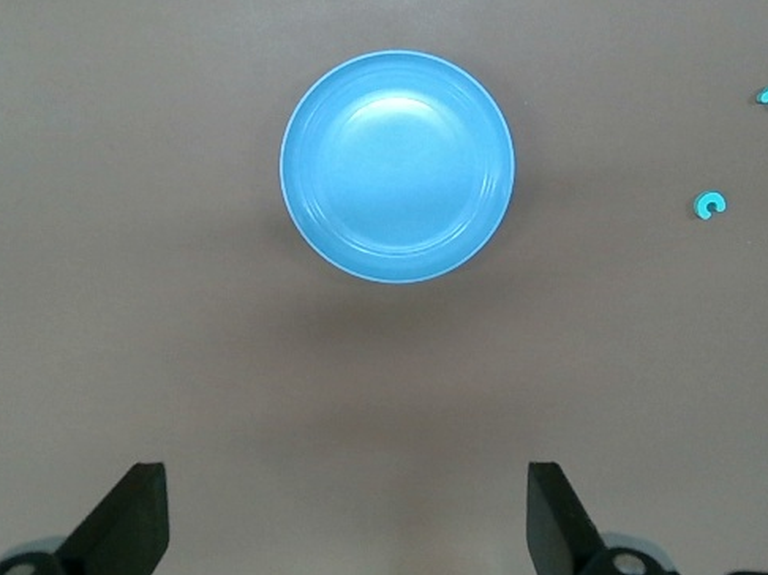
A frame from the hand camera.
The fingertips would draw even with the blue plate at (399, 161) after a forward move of 0.38 metres.
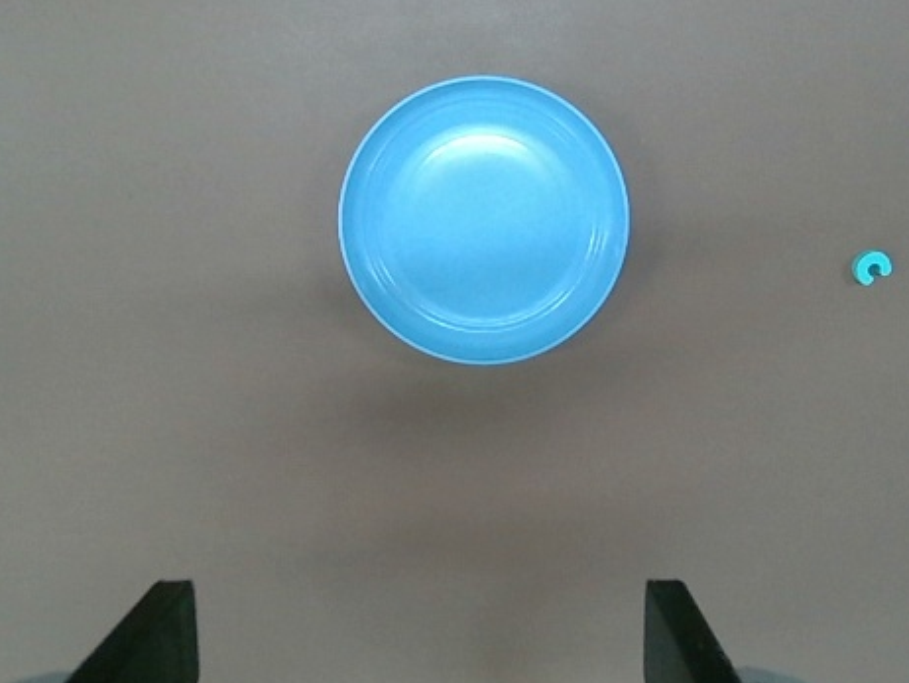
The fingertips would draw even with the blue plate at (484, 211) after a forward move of 0.38 metres.
